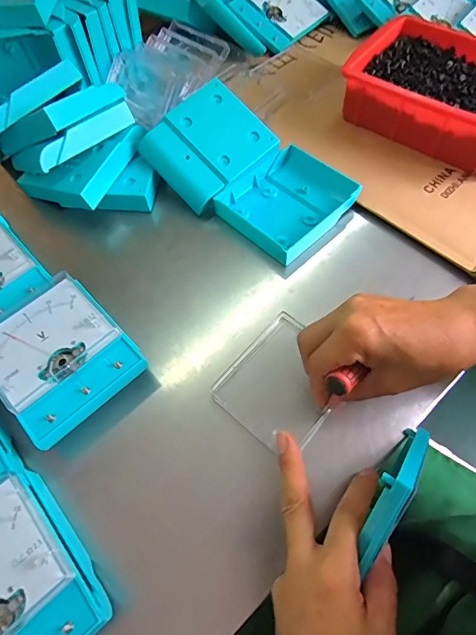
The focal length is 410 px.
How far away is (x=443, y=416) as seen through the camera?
3.390 feet

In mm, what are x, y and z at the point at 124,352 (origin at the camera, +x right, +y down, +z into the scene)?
(-91, 28, 327)

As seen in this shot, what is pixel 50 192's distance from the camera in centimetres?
43.0

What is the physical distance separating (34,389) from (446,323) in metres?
0.295

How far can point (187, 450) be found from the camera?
0.323 meters

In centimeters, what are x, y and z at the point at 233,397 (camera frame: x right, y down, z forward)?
(-0.3, 6.5, 33.5)

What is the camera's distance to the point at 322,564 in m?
0.240

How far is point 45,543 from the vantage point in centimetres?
25.6

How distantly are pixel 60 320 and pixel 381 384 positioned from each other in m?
0.256

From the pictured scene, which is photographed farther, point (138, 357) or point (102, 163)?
point (102, 163)

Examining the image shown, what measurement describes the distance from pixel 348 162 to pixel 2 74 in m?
0.415

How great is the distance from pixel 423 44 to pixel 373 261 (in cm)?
27.6

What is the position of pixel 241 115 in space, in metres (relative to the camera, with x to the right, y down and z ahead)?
(0.004, -0.211, 0.429)

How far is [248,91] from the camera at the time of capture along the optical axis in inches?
20.19

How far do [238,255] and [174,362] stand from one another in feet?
0.423

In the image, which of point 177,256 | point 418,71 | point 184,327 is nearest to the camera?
point 184,327

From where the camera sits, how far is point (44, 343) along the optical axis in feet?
1.085

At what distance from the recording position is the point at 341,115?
0.480 m

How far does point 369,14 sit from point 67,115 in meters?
0.418

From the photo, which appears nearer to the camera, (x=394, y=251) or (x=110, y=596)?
(x=110, y=596)

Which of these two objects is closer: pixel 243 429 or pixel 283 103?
pixel 243 429

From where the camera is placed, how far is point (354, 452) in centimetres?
31.5

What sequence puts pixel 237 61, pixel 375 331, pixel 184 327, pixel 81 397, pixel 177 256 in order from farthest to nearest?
pixel 237 61, pixel 177 256, pixel 184 327, pixel 81 397, pixel 375 331
